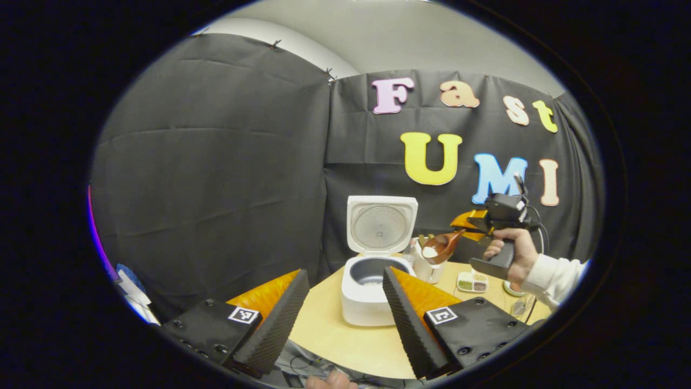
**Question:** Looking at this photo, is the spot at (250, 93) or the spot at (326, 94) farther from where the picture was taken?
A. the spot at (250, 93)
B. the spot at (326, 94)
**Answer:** B

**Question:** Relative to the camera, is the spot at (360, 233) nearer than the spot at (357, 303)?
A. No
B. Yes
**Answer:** A

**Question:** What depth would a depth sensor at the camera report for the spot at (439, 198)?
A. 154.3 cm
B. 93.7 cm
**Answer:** B

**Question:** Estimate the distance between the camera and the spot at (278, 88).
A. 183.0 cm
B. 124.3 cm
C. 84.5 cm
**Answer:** C

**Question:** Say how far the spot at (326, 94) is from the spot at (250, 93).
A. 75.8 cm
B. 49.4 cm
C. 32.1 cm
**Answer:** A

